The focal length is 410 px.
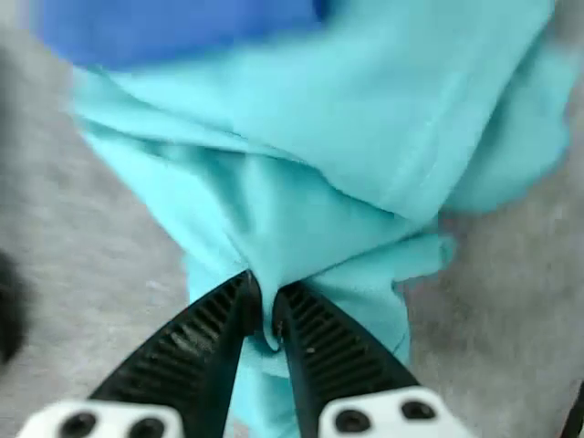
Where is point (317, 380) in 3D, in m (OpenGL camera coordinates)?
(0.008, -0.035, -0.088)

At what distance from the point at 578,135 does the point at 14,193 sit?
1.046 ft

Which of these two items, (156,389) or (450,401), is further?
(450,401)

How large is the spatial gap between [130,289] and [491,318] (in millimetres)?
215

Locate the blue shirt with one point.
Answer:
(164, 28)

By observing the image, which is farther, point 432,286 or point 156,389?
point 432,286

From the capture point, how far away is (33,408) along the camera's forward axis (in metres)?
0.269

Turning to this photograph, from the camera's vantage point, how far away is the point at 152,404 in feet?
0.262

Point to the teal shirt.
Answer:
[366, 138]

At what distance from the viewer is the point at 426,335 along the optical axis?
0.815 ft

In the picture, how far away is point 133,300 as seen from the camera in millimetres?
251

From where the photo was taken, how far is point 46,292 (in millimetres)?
253

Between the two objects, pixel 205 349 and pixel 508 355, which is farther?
pixel 508 355

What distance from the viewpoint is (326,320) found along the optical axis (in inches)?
4.27

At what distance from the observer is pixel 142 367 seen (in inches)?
3.53

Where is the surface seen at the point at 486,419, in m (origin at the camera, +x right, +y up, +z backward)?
(0.128, -0.127, -0.258)

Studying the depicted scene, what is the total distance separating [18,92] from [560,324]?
33.9cm

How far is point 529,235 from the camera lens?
0.779 feet

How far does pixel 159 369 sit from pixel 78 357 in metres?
0.203
